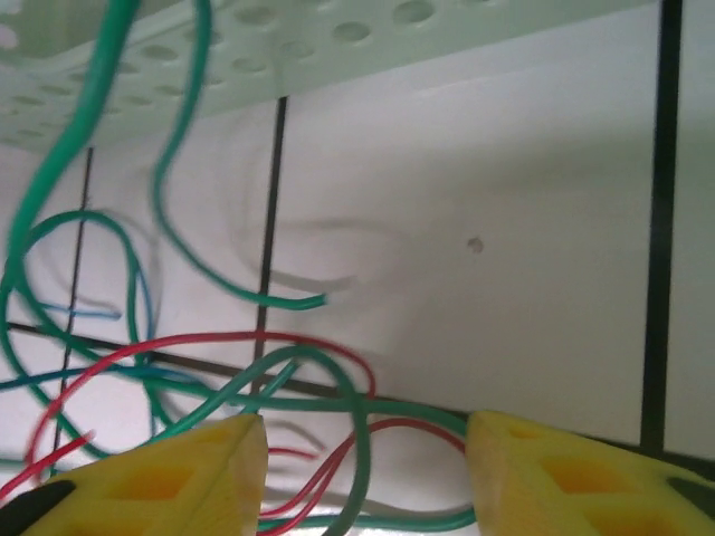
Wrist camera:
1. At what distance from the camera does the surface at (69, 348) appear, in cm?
Estimated at 17.6 centimetres.
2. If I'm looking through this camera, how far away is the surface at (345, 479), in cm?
11.5 centimetres or so.
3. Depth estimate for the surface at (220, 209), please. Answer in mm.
Approximately 145 millimetres.
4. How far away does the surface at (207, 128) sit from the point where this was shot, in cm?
Close to 15.1 centimetres.
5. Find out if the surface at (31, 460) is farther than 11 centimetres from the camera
Yes
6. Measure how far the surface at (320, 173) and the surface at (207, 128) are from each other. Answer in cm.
Around 5.1 centimetres.
